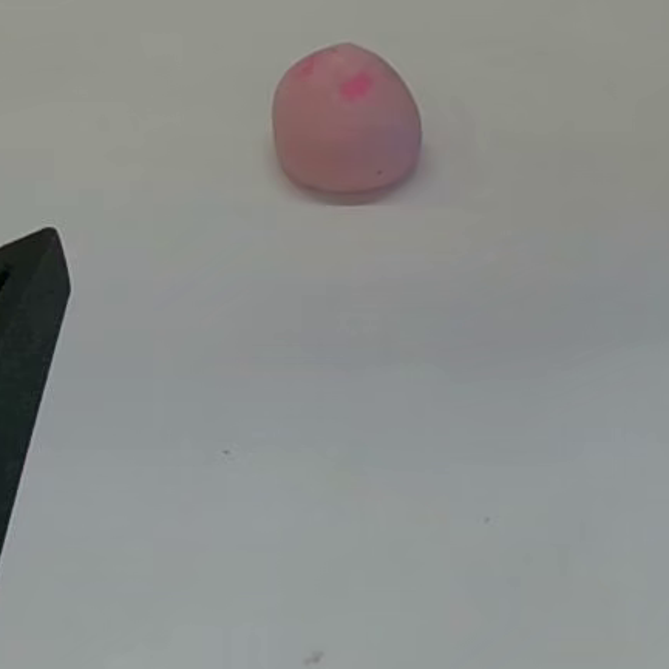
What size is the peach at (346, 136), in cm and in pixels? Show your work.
Actual span: about 6.3 cm
Edge pixels: (346, 44), (346, 203)
Span in pixels = 203 - 44 = 159 px
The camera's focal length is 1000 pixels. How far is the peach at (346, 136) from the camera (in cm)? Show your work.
Depth = focal length * actual span / span in pixels = 1000 * 6.3 / 159 = 39.6 cm
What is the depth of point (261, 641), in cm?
26.8
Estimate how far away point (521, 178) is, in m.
0.411
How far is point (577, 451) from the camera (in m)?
0.313
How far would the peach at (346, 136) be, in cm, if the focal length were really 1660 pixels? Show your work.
Depth = focal length * actual span / span in pixels = 1660 * 6.3 / 159 = 65.8 cm
